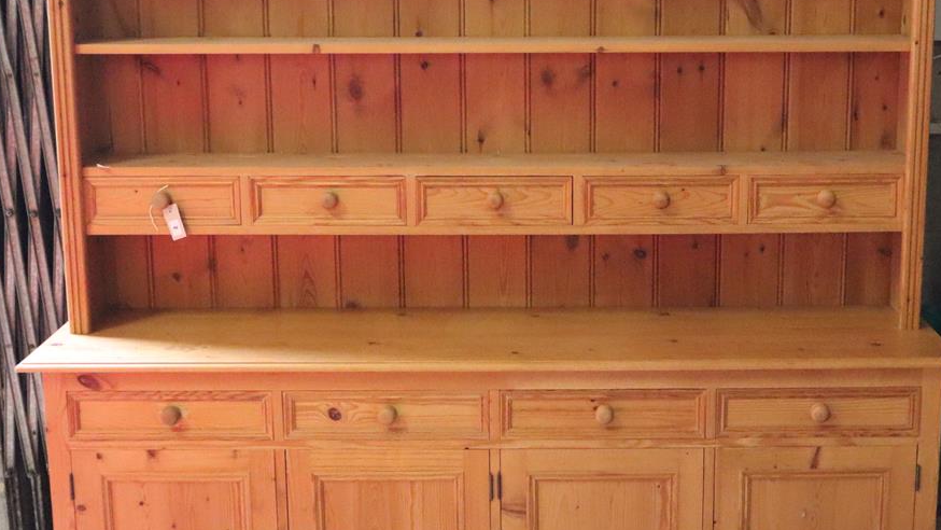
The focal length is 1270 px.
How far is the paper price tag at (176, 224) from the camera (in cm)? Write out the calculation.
Edges: (168, 204), (180, 240)
Actual size ≈ 7.9 cm
Size in pixels = √((180 − 168)² + (240 − 204)²) = 38 px
Depth = focal length × actual size / size in pixels = 1270 × 7.9 / 38 = 264.0 cm
